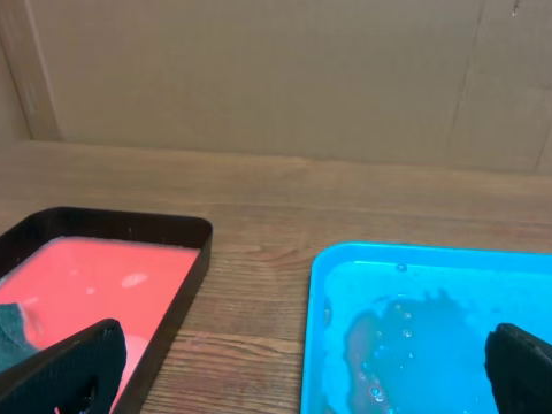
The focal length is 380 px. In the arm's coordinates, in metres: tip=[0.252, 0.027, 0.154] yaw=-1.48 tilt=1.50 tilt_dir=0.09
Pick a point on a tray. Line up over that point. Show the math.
Tray: pixel (71, 247)
Going straight down, the gripper lands: below the picture
Error right in the picture ≈ -0.231 m
Error up in the picture ≈ 0.238 m
Picture right, in the arm's axes = (cos(yaw), sin(yaw)) = (cos(-1.48), sin(-1.48)) = (0.091, -0.996)
Picture up, in the arm's axes = (-sin(yaw), cos(yaw)) = (0.996, 0.091)
Move = error right × picture right + error up × picture up = -0.231 × (0.091, -0.996) + 0.238 × (0.996, 0.091) = (0.216, 0.252) m
Target = tip + move = (0.252, 0.027) + (0.216, 0.252) = (0.468, 0.279) m
Length of the move = √(0.216² + 0.252²) = 0.332 m
Lined up before moving (within 0.02 m)? 0.332 ≥ 0.02, so no
